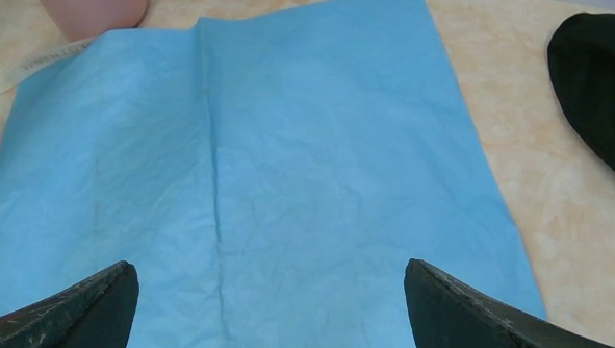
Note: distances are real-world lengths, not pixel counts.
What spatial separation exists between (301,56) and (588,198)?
12.76 inches

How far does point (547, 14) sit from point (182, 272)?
0.480 meters

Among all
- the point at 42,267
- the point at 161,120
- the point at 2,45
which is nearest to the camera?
the point at 42,267

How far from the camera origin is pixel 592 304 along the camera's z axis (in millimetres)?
370

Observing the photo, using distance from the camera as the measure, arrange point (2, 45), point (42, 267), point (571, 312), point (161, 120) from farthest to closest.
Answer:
1. point (2, 45)
2. point (161, 120)
3. point (42, 267)
4. point (571, 312)

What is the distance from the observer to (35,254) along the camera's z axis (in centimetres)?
44.1

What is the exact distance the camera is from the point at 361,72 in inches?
20.05

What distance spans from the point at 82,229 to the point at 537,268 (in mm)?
433

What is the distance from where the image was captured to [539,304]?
0.373 metres

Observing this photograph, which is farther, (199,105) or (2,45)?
(2,45)

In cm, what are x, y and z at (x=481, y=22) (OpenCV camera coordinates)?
(19.4, -16.9, 52.6)

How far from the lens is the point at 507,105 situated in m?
0.469

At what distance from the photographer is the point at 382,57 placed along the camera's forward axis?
20.31 inches

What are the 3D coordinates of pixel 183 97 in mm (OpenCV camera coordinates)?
(-142, -87, 514)

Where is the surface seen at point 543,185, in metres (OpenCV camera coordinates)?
(0.216, 0.012, 0.424)

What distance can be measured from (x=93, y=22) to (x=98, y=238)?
0.906 ft

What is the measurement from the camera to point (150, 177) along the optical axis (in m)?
0.469

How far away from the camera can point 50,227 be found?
0.453 m

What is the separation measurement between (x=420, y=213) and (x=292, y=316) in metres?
0.151

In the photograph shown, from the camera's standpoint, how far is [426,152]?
45.3cm

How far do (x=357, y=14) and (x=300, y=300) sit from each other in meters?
0.347

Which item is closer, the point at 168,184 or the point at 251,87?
the point at 168,184

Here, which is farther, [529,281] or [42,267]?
[42,267]
